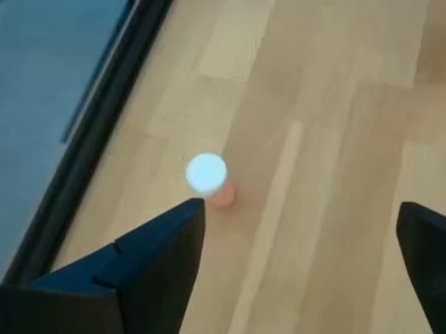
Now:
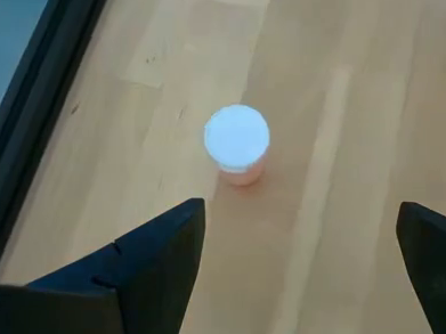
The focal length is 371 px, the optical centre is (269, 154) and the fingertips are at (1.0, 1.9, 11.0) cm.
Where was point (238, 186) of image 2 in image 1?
[218, 209]
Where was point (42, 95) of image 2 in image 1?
[92, 144]
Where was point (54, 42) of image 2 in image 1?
[101, 108]
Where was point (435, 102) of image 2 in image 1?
[364, 148]
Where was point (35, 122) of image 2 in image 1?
[86, 163]
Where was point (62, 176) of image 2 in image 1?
[100, 201]
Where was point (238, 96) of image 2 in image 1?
[222, 144]
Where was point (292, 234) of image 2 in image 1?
[252, 245]
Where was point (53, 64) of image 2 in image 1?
[100, 123]
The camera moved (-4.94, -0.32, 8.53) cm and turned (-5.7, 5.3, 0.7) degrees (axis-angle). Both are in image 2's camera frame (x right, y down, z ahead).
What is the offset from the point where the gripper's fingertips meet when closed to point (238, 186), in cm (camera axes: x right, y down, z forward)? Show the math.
In image 1: (218, 209)
Lens distortion: small
Corrected for the turn = (218, 209) rotated by (5.7, -5.3, -0.7) degrees = (184, 173)
Disparity in x = 184 − 238 = -54 px
Pixels from centre = 184 − 269 = -85 px
Depth = (focal length × move right − pixels from centre × move ahead) ÷ disparity = (371 × (-4.94) − (-85) × 8.53) ÷ (-54) = (-1832.74 − (-725.05)) ÷ (-54) = -1107.69 ÷ (-54) = 20.5 cm
Right of the camera = (x − centre x) × depth ÷ focal length = (238 − 269) × 20.5 ÷ 371 = -1.7 cm
Down from the camera = (y − centre y) × depth ÷ focal length = (186 − 154) × 20.5 ÷ 371 = 1.8 cm
Offset = (right, down, depth) − fingertips = (-1.7, 1.8, 20.5) − (1.0, 1.9, 11.0) = (-2.7, -0.1, 9.5) cm
Between the fingers? no
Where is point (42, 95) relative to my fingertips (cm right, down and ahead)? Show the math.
In image 1: (92, 144)
Lens distortion: small, but the parallax is too slight for a reliable depth
Depth by eye ≈ 20.1 cm
Right of the camera = (x − centre x) × depth ÷ focal length = (42 − 269) × 20.1 ÷ 371 = -12.3 cm
Down from the camera = (y − centre y) × depth ÷ focal length = (95 − 154) × 20.1 ÷ 371 = -3.2 cm
Offset = (right, down, depth) − fingertips = (-12.3, -3.2, 20.1) − (1.0, 1.9, 11.0) = (-13.3, -5.1, 9.1) cm
Between the fingers? no
